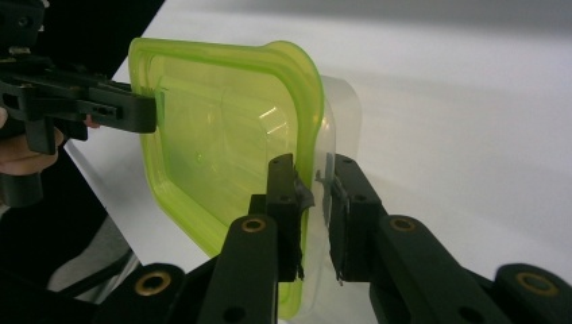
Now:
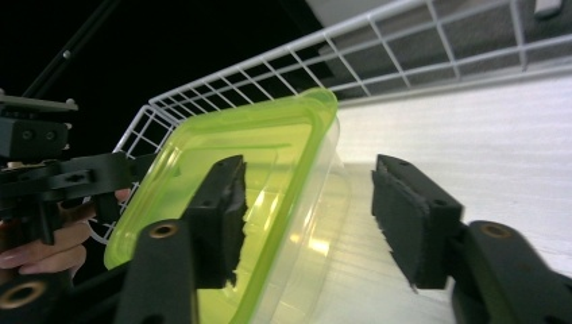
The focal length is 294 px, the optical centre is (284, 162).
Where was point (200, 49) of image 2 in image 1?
out of view
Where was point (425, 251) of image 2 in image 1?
on the gripper
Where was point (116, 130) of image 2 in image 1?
out of view
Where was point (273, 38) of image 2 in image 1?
out of view
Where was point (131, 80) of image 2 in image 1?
out of view
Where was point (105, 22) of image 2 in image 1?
out of view
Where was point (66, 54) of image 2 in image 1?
out of view
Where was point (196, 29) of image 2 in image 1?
out of view
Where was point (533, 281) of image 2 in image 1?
on the gripper
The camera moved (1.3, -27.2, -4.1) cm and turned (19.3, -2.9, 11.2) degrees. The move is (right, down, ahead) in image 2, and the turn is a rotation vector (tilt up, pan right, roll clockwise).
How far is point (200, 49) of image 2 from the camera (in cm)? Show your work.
Match in image 1: out of view, so can't triangulate
Depth ≈ 122.8 cm
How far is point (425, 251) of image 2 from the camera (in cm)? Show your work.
Match in image 1: it moves with the camera, so can't triangulate
Depth ≈ 7.4 cm
